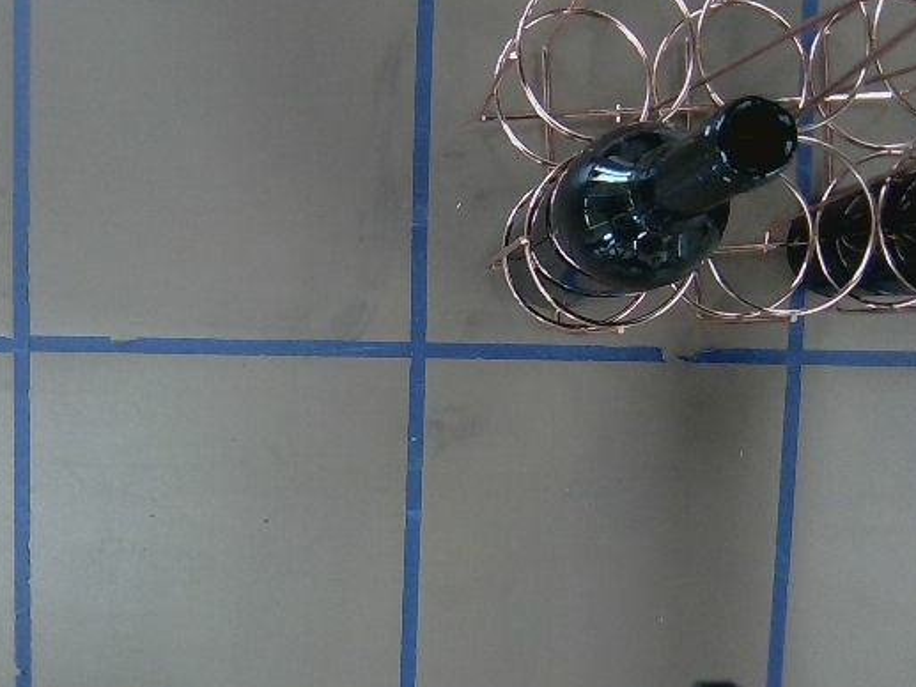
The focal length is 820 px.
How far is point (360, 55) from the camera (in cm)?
49.6
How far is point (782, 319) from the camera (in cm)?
41.1
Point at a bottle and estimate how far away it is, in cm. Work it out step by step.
Location: (640, 204)
Opposite edges: (613, 131), (725, 226)
Span in pixels = √((725 − 613)² + (226 − 131)²) = 147 px
Actual span ≈ 6.1 cm
Distance = focal length × actual span / span in pixels = 820 × 6.1 / 147 = 34.0 cm
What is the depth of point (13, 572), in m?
0.516
